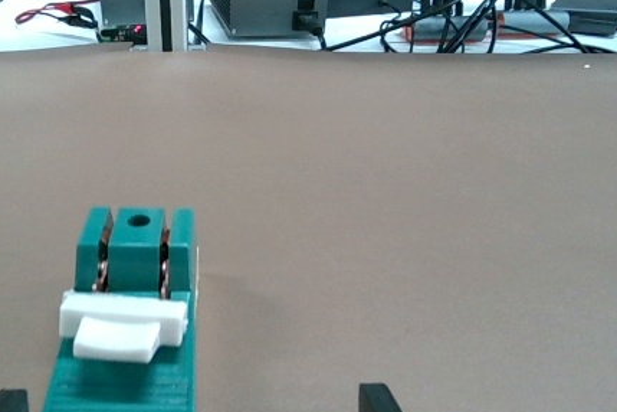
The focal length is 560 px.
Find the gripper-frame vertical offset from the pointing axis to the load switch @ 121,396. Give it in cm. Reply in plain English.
Nudge it 0.3 centimetres up.
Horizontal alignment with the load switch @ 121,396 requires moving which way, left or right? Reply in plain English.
Left, I think.
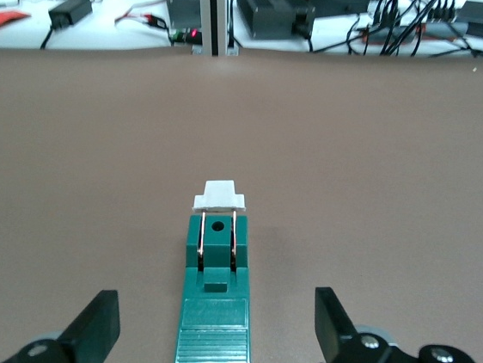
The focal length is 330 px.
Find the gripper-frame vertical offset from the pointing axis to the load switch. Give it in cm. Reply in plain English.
Nudge it 2.1 centimetres down.
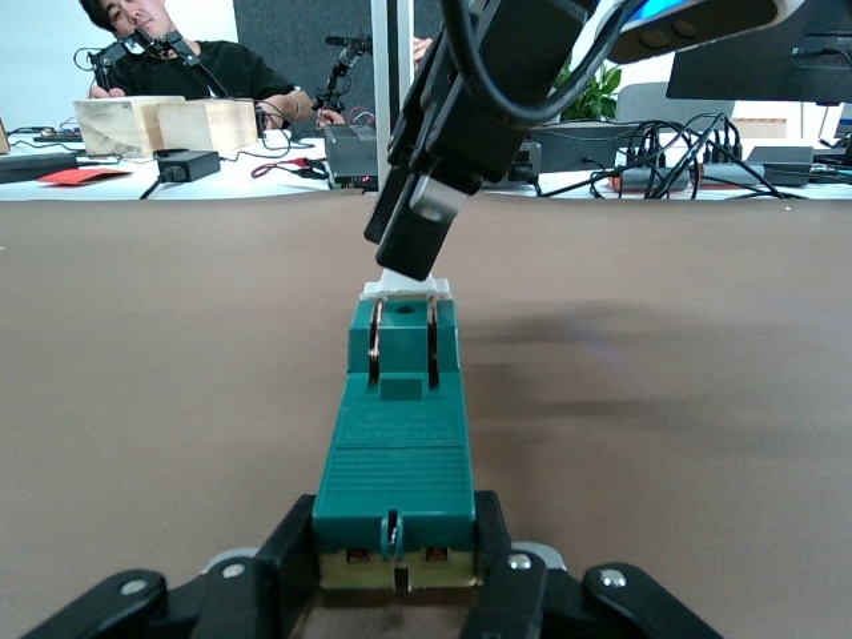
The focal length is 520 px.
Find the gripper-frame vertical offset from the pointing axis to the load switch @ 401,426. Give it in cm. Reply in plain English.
Nudge it 3.1 centimetres up.
